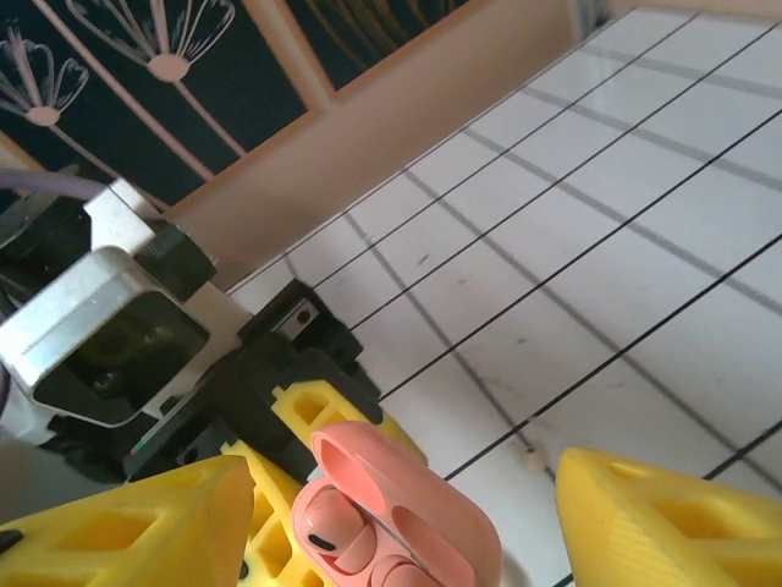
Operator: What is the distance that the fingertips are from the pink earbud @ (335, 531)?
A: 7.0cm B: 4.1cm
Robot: B
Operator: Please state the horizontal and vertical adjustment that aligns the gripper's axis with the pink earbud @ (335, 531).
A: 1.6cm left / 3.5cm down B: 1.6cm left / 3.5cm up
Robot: A
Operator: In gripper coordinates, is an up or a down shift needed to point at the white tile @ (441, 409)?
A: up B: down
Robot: B
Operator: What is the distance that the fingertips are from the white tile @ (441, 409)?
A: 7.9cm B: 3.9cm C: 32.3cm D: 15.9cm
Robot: C
